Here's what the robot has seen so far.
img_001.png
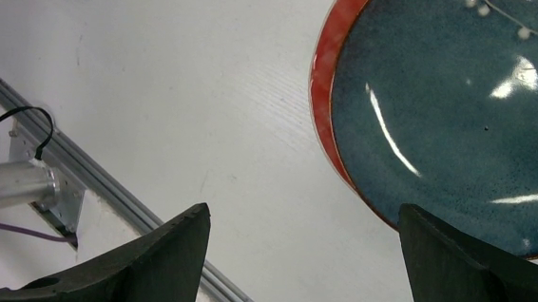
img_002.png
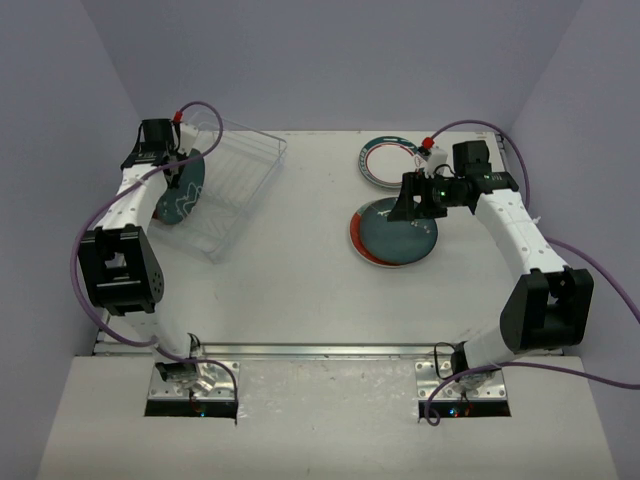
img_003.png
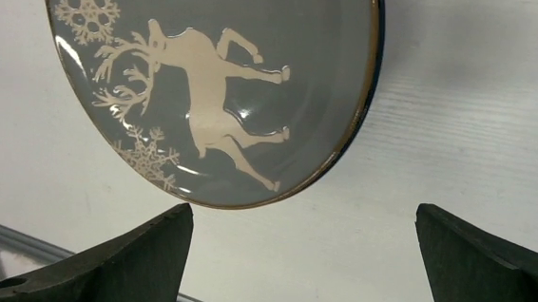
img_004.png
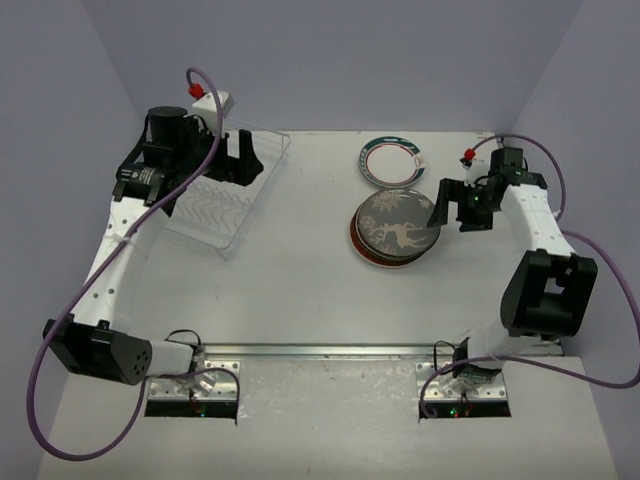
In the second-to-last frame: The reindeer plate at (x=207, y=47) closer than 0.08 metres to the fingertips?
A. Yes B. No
B. No
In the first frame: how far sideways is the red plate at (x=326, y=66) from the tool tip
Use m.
0.019 metres to the right.
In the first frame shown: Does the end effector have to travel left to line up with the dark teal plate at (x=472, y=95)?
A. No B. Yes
A. No
